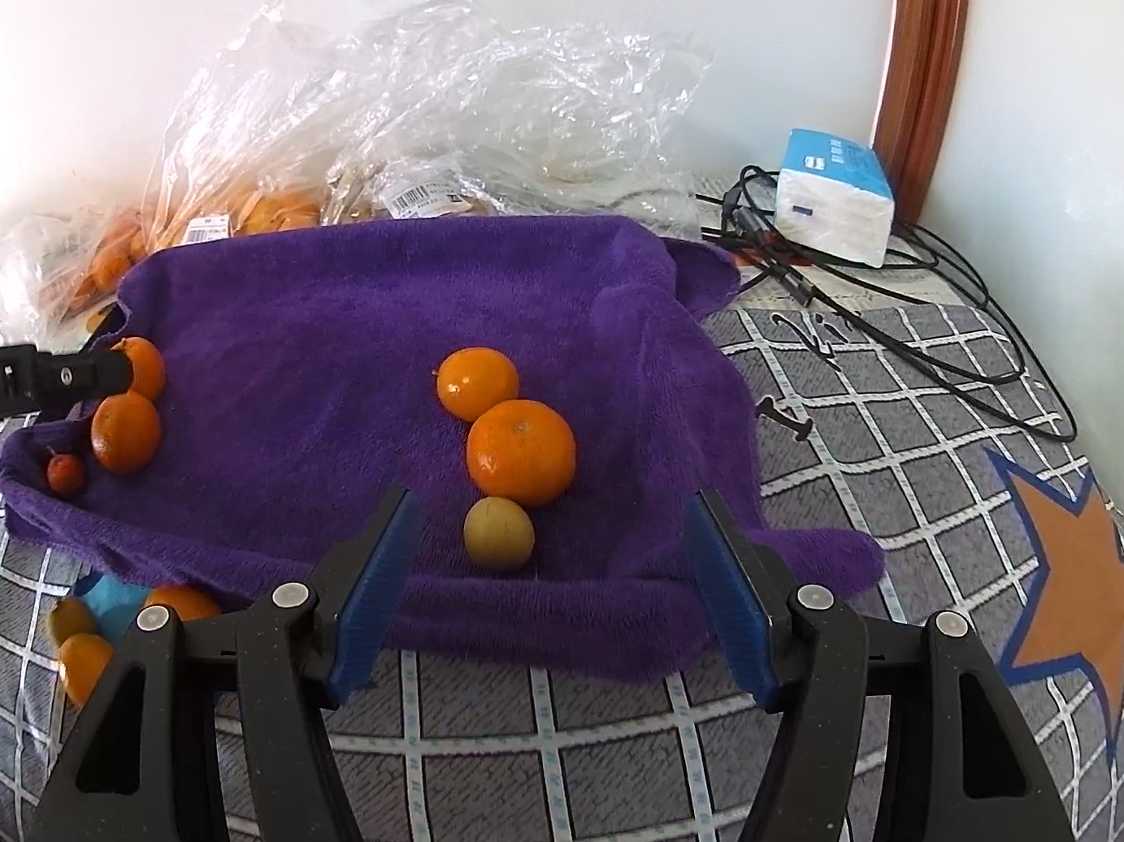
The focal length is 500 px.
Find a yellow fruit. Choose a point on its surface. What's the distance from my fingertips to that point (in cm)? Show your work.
Where the fingertips would meet: pixel (557, 506), depth: about 12.9 cm
Yellow fruit: pixel (499, 533), depth: about 15.3 cm
Ahead = object depth - fingertip depth = 15.3 - 12.9 = 2.4 cm
Right of the fingertips: about -1.8 cm
Down from the fingertips: about 1.6 cm
Total distance = sqrt(ahead^2 + right^2 + down^2) = sqrt(2.4^2 + (-1.8)^2 + 1.6^2) = 3.4 cm
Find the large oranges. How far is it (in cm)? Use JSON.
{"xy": [127, 431], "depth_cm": 16.9}
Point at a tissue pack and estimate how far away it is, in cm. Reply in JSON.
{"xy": [836, 206], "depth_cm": 29.5}
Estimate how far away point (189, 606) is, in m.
0.123
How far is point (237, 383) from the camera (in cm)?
22.3
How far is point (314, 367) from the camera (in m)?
0.231
